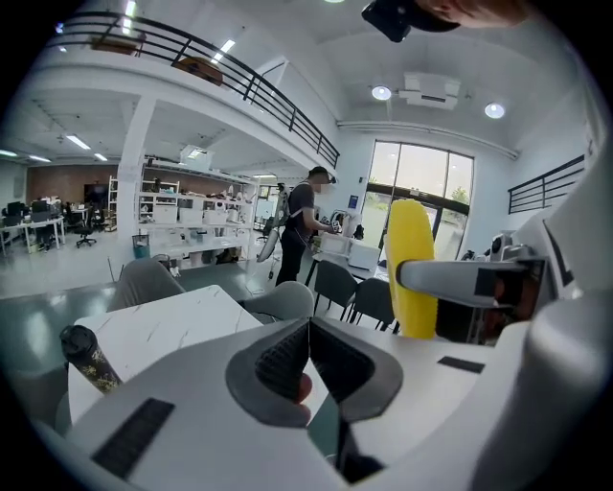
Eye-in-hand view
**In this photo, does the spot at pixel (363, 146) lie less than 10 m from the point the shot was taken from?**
yes

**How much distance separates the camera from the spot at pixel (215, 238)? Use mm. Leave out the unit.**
2635

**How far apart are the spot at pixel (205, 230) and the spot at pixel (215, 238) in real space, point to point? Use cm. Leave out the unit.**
59.0

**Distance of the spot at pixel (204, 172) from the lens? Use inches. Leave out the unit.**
68.5

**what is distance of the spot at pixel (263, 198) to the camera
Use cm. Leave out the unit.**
632.1

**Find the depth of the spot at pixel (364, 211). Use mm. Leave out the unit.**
4611

